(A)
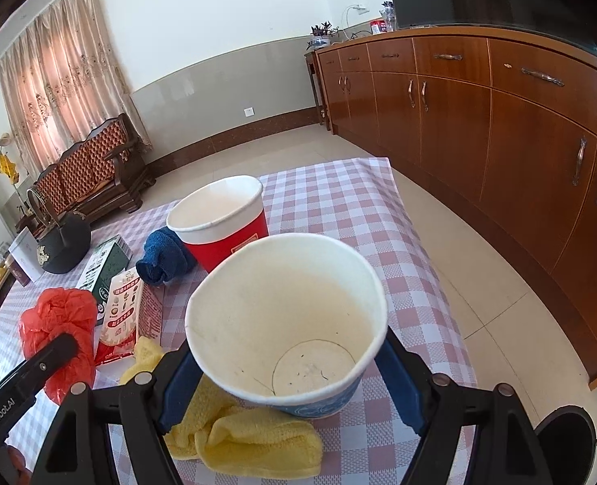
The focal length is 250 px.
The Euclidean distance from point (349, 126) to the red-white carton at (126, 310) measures 177.7 centimeters.
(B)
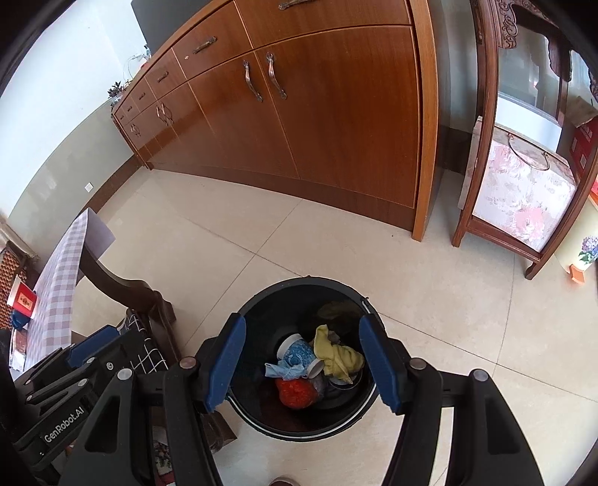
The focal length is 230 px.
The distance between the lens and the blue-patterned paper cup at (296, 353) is 42.9 centimeters.
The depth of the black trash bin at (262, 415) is 27.7 centimeters.
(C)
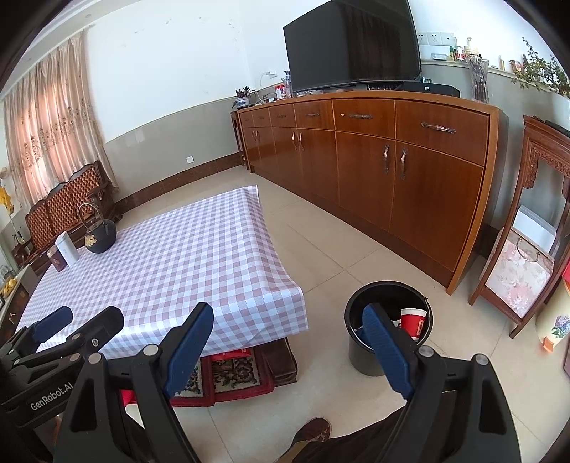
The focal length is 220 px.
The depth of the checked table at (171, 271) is 43.2 centimeters.
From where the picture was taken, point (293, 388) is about 58.8 centimeters away.
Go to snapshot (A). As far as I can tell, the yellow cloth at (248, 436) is 9.2 centimeters from the camera.
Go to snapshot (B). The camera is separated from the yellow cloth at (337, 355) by 40.4 centimeters.
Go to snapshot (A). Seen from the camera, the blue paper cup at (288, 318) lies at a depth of 12.0 centimeters.
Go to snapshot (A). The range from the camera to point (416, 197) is 104.4 centimeters.
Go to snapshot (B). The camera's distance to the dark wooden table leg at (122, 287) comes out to 50.1 centimeters.
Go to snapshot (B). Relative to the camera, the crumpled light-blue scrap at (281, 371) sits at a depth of 39.7 centimeters.
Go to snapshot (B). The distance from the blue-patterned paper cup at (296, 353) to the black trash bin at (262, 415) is 16.5 centimeters.
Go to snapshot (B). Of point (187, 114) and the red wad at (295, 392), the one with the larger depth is point (187, 114).
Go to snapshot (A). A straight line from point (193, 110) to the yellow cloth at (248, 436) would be 256.9 centimeters long.
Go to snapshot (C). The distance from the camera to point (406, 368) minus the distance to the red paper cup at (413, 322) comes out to -39.7 centimeters.
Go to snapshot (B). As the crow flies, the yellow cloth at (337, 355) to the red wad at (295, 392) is 10.8 centimeters.
